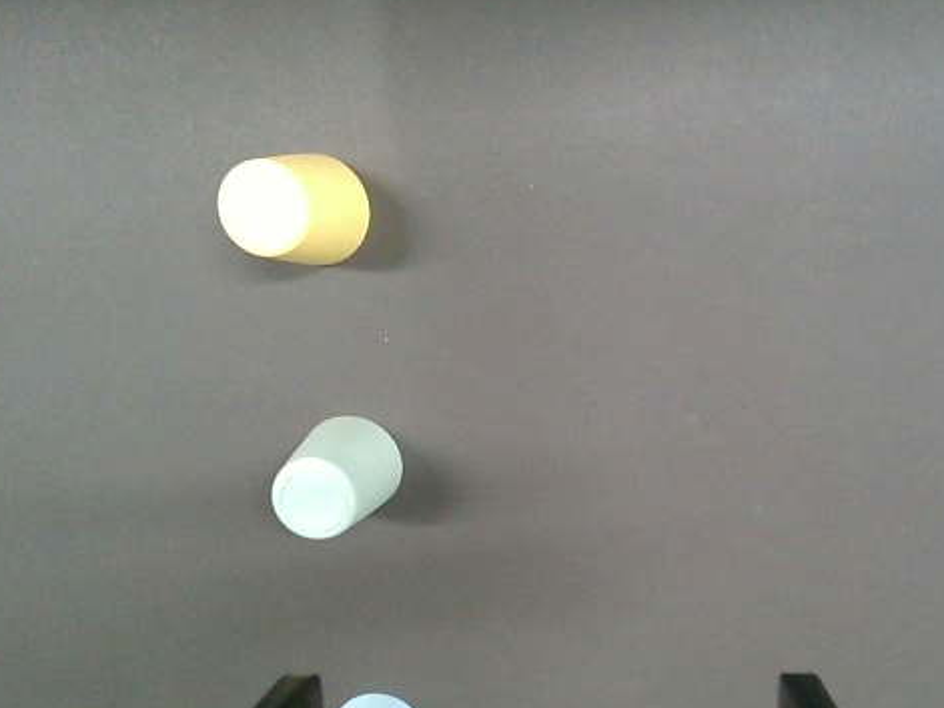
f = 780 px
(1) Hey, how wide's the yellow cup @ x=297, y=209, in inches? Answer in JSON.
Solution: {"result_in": 2.6}
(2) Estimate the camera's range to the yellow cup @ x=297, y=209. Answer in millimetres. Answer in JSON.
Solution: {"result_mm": 461}
